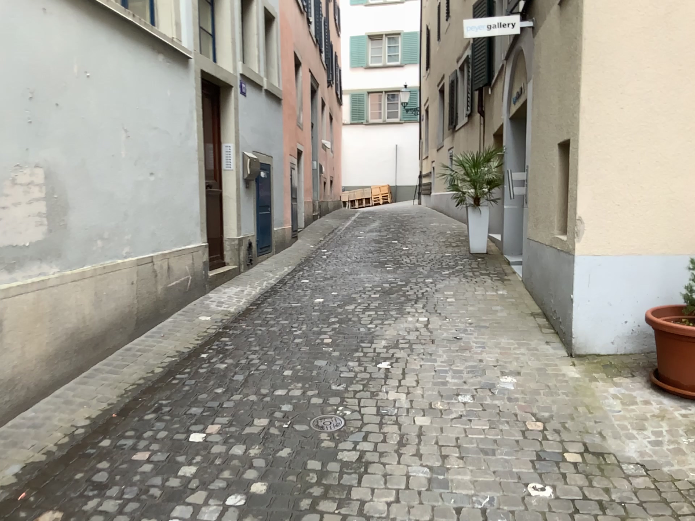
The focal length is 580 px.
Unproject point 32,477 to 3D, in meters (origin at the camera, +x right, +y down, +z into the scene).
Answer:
(-1.40, 0.98, 2.60)

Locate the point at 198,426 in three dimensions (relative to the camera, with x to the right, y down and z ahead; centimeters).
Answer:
(-78, 90, 312)

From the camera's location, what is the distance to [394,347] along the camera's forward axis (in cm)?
430

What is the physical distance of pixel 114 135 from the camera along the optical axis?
4.11 metres

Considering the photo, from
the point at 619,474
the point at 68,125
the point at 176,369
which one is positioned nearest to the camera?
the point at 619,474

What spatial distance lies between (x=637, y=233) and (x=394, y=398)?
2070 millimetres

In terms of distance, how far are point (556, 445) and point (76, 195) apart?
10.4ft

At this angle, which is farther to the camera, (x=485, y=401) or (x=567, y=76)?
(x=567, y=76)

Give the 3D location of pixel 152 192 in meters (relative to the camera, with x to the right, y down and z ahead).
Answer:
(-1.54, -0.55, 4.66)

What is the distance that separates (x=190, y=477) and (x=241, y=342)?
1978 millimetres

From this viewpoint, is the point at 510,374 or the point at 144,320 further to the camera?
the point at 144,320

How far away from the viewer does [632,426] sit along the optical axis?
299 centimetres

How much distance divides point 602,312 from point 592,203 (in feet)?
2.51

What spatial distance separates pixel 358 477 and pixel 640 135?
2.95 metres

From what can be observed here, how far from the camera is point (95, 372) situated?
151 inches

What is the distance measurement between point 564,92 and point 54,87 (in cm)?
341

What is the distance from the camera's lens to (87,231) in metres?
3.81

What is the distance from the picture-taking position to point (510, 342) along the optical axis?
435 cm

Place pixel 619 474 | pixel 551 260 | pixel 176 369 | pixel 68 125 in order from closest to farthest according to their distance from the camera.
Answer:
pixel 619 474 → pixel 68 125 → pixel 176 369 → pixel 551 260

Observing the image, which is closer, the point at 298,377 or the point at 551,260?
the point at 298,377

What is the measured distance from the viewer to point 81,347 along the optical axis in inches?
148

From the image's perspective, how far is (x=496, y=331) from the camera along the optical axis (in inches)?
181

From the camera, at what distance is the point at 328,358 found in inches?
162
